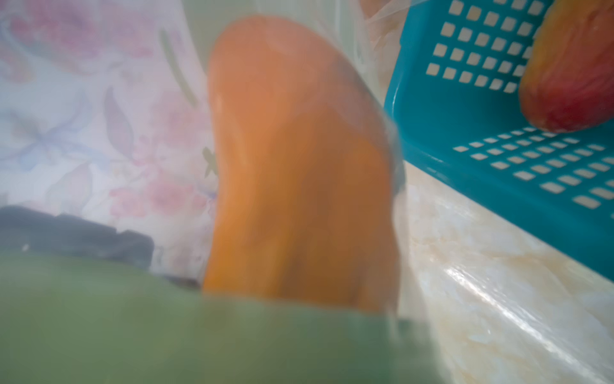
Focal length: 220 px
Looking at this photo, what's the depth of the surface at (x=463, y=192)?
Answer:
Approx. 10.8 centimeters.
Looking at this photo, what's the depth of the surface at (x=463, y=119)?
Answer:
Approx. 14.6 centimeters.
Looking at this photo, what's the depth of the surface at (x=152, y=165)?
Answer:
Approx. 59.3 centimeters.
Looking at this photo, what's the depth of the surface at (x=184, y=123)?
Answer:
Approx. 58.7 centimeters.
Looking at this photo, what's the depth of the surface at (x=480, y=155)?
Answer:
Approx. 11.4 centimeters.
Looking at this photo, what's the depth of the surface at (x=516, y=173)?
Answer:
Approx. 9.8 centimeters.
